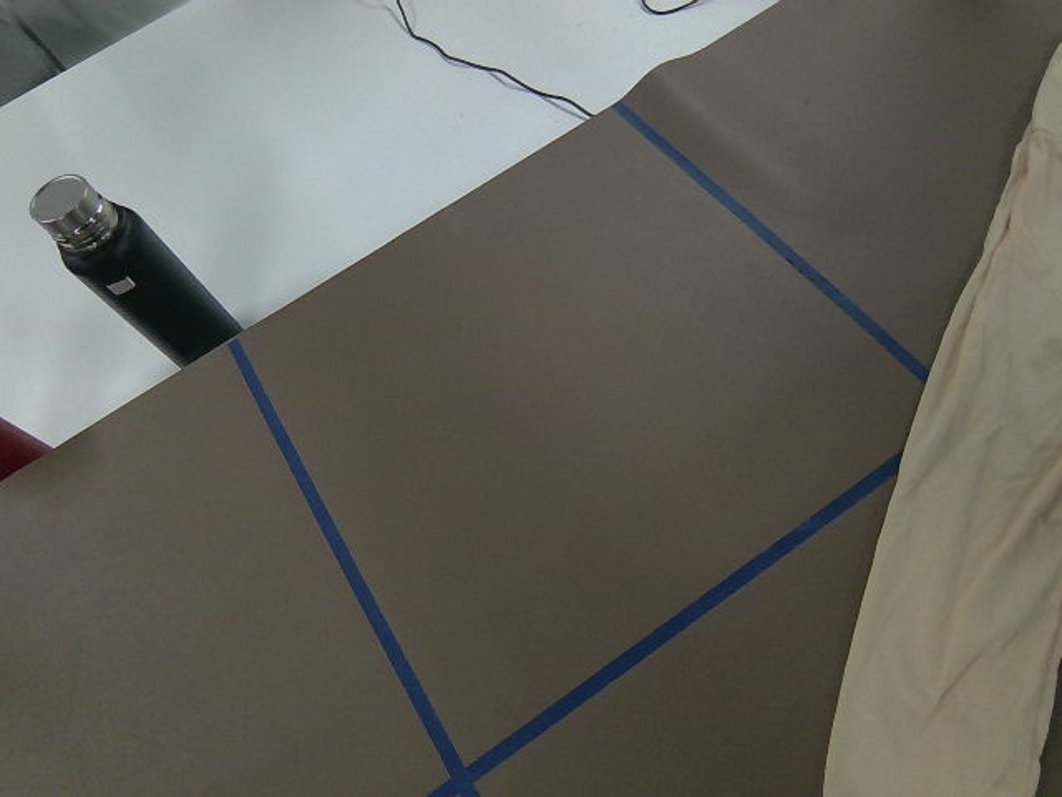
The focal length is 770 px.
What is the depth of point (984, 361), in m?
0.525
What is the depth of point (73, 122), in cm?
100.6
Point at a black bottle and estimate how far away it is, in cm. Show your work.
Position in the image: (108, 244)
Edges: (102, 298), (159, 241)
Size in the image = sqrt((159 - 102)**2 + (298 - 241)**2) = 81 px
Actual size ~ 6.5 cm
Depth = focal length * actual size / size in the image = 770 * 6.5 / 81 = 61.8 cm
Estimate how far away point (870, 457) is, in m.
0.511
